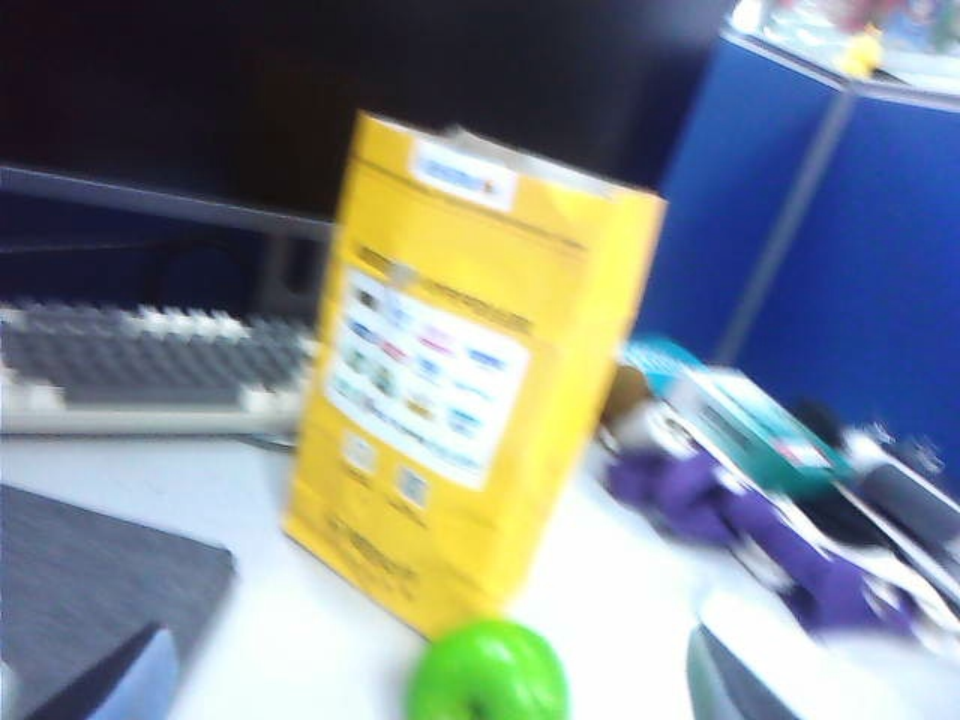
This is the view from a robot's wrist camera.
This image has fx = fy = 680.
> Report the horizontal and vertical correction that brings the gripper in line with the green apple at [488, 671]. Give it in mm. Digits only. Positive means right and down.
[6, 195]
> tool tip to the bag at [488, 266], distance please
Give it in mm. Digits only.
251
> depth from camera for the green apple at [488, 671]
Give it in mm. Digits only.
311
